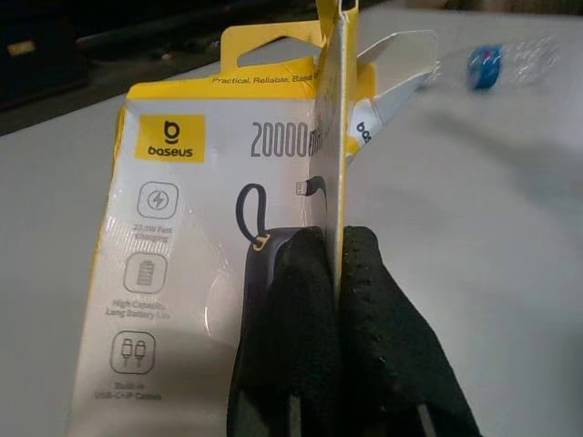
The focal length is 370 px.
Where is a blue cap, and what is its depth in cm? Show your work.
Pixel: (485, 61)
Edges: (484, 45), (484, 88)
Apparent span = 88 - 45 = 43 px
Actual span ≈ 4.9 cm
Distance from the camera = focal length × actual span / apparent span = 370 × 4.9 / 43 = 42.2 cm
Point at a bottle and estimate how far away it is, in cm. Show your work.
Pixel: (515, 64)
Edges: (489, 45), (494, 85)
Apparent span = √((494 - 489)² + (85 - 45)²) = 40 px
Actual span ≈ 4.7 cm
Distance from the camera = focal length × actual span / apparent span = 370 × 4.7 / 40 = 43.5 cm
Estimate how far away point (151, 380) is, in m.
0.106
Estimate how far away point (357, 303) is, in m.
0.065
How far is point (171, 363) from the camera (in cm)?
10.8
